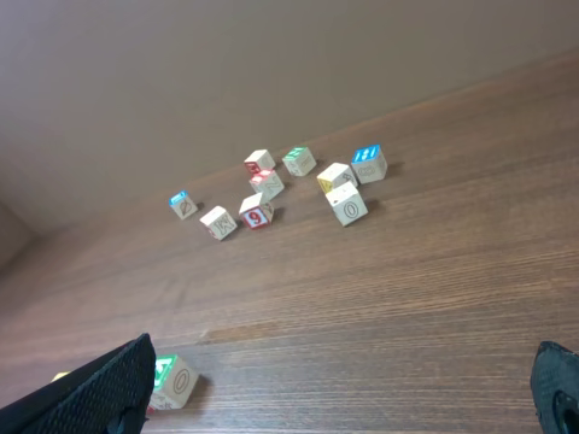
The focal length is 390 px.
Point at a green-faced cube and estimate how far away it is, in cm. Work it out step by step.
Position in the image: (176, 375)
Edges: (171, 408), (178, 358)
Apparent size = sqrt((178 - 171)^2 + (408 - 358)^2) = 50 px
True size ≈ 3.8 cm
Distance = focal length * true size / apparent size = 390 * 3.8 / 50 = 29.6 cm
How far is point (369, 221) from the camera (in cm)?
40.1
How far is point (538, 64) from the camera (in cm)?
51.4
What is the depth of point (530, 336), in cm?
23.7
